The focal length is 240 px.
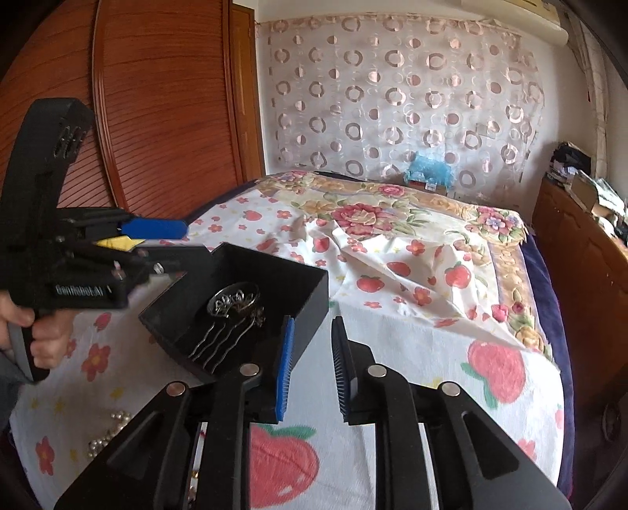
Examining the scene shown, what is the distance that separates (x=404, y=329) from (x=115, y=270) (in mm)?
235

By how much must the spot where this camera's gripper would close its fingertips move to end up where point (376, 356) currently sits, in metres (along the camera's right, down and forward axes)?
(0.056, 0.046, 0.071)

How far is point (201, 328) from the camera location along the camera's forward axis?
22.4 cm

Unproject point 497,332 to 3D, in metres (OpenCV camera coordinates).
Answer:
(0.351, 0.129, 0.346)

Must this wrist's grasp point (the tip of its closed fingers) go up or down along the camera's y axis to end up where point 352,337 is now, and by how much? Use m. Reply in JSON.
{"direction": "down", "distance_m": 0.032}

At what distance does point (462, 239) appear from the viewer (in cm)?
83.7

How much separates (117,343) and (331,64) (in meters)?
2.096

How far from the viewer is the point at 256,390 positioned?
7.0 centimetres

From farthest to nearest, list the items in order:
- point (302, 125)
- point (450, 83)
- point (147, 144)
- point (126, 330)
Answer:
point (302, 125) → point (450, 83) → point (147, 144) → point (126, 330)

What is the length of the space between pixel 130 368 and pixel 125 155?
841 mm

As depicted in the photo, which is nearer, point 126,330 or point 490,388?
point 490,388

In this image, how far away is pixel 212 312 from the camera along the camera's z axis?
0.763 feet

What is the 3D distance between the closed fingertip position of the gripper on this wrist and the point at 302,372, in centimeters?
8.5

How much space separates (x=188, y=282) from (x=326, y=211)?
88.0cm

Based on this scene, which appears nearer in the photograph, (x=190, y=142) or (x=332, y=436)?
(x=332, y=436)

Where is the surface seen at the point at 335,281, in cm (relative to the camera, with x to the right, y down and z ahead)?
(6.3, 4.7, 67.7)

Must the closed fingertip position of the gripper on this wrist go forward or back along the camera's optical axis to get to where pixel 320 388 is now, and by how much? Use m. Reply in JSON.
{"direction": "forward", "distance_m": 0.050}

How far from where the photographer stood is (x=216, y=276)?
0.252 metres

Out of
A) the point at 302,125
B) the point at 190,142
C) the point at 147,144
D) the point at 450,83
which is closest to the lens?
the point at 147,144

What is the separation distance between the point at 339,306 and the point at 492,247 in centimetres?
89.4

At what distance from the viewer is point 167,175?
83.5 centimetres

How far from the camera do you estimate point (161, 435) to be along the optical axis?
0.139 ft

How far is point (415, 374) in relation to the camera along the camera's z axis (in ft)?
0.594

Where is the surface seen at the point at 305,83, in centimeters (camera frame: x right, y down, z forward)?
(-5.8, -150.0, 159.6)

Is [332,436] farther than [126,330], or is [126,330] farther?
[126,330]

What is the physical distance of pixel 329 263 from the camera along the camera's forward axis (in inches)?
29.13

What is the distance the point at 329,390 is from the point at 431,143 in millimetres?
1916
